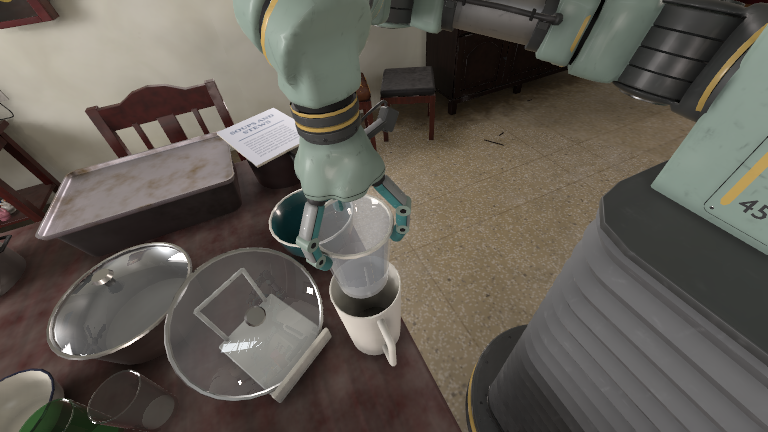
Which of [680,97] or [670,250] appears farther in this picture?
[680,97]

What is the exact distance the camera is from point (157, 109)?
1027 millimetres

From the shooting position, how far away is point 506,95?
2.84 metres

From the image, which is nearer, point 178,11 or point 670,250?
point 670,250

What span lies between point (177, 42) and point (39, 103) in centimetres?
90.5

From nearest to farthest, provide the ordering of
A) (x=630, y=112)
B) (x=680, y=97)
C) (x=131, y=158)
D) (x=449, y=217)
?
(x=680, y=97), (x=131, y=158), (x=449, y=217), (x=630, y=112)

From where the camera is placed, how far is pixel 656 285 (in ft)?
1.02

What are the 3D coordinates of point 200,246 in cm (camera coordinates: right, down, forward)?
(-48.5, 8.1, 80.2)

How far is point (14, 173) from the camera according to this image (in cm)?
204.3

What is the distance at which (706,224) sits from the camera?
333mm

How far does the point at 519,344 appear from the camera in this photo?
0.69 meters

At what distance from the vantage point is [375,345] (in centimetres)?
53.6

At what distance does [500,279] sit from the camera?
1516 millimetres

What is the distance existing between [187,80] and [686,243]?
264.5 centimetres

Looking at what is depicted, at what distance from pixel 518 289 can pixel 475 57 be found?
1847 mm

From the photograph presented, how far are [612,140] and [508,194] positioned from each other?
3.380 feet

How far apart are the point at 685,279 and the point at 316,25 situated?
391mm

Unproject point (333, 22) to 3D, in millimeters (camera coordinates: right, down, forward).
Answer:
(-33, -127, 199)

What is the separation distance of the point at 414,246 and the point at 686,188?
1.38 meters

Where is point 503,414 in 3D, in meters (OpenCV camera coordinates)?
(0.335, 0.556, 0.850)

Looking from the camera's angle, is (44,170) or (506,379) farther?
(44,170)

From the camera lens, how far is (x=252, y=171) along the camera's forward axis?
40.09 inches

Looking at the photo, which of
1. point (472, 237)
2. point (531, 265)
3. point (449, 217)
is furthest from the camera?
point (449, 217)
